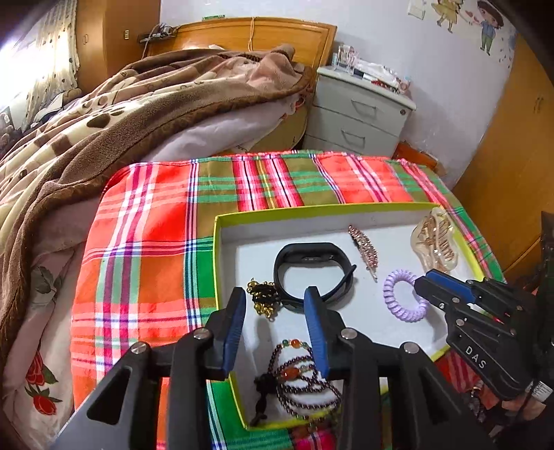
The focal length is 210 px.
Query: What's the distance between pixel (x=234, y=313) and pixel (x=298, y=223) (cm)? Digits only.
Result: 11.1
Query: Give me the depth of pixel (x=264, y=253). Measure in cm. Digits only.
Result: 18.1
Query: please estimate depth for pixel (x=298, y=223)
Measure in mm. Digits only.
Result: 187
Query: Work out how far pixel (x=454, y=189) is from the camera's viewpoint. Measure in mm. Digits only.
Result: 1027
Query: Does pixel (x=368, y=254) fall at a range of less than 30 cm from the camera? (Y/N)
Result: Y
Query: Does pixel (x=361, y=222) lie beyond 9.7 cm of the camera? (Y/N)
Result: Y
